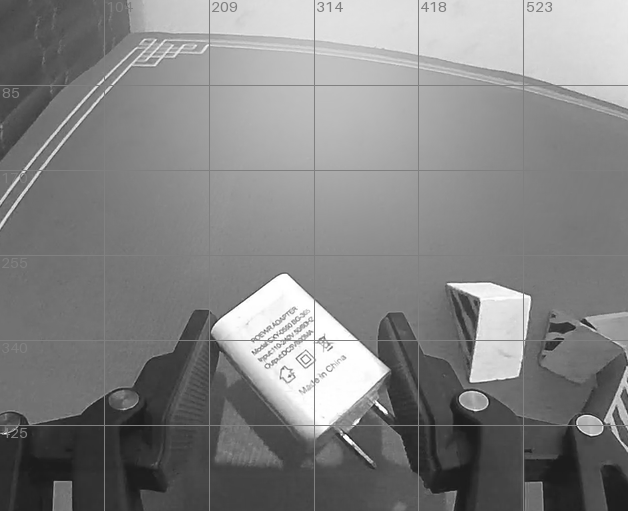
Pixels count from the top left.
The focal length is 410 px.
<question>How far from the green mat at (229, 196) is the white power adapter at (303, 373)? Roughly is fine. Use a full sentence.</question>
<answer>The segment joining the white power adapter at (303, 373) and the green mat at (229, 196) has a length of 7 in.</answer>
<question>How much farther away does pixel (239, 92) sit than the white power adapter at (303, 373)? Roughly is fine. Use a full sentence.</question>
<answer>The front-to-back separation from the white power adapter at (303, 373) back to pixel (239, 92) is 9 in.</answer>
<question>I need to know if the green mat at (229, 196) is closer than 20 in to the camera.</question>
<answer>Yes</answer>
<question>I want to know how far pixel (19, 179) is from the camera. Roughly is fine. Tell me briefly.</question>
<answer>Pixel (19, 179) sits 9 in from the camera.</answer>
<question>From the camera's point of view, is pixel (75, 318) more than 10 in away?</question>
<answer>No</answer>
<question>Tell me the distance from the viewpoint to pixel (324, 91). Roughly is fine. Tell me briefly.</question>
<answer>The photo places pixel (324, 91) at a depth of 14 in.</answer>
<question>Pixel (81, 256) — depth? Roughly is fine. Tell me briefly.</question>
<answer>The photo places pixel (81, 256) at a depth of 8 in.</answer>
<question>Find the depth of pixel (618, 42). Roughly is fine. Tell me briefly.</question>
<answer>The camera sees pixel (618, 42) at a depth of 15 in.</answer>
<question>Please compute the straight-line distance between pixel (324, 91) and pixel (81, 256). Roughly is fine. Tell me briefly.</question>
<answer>The distance of pixel (324, 91) from pixel (81, 256) is about 10 in.</answer>
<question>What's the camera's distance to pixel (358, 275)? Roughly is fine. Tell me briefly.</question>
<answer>Measured from the camera, pixel (358, 275) is 9 in away.</answer>
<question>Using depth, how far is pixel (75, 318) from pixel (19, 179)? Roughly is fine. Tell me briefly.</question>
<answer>The distance from pixel (75, 318) to pixel (19, 179) is 5 in.</answer>
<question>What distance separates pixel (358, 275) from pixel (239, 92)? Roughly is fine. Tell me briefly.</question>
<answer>distance from pixel (358, 275) to pixel (239, 92) is roughly 8 in</answer>
